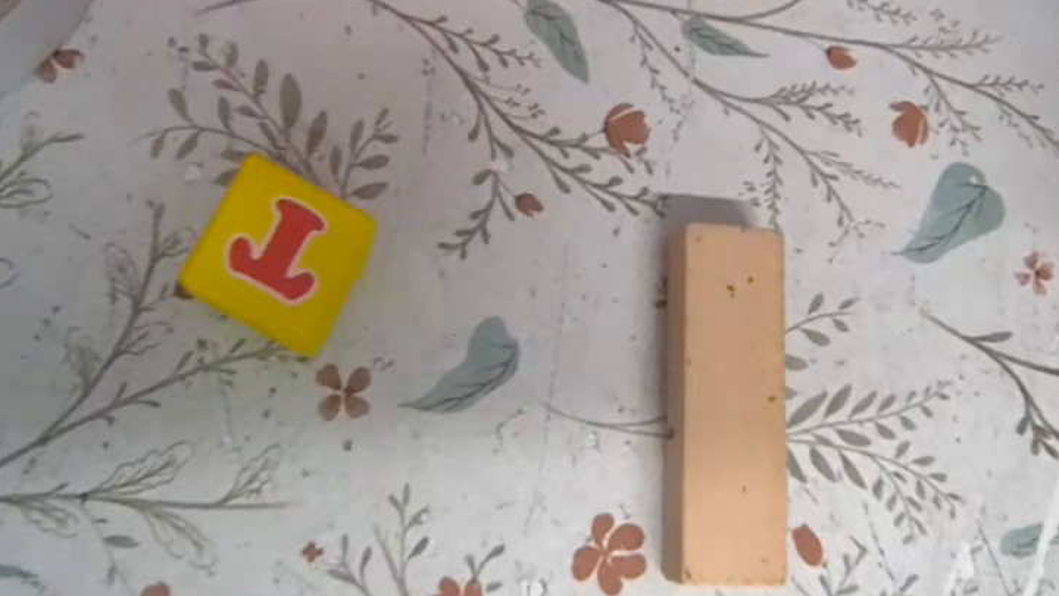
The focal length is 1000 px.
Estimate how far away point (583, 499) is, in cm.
22.5
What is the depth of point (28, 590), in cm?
19.7
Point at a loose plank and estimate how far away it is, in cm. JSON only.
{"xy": [727, 402], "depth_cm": 22.2}
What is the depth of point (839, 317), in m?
0.247
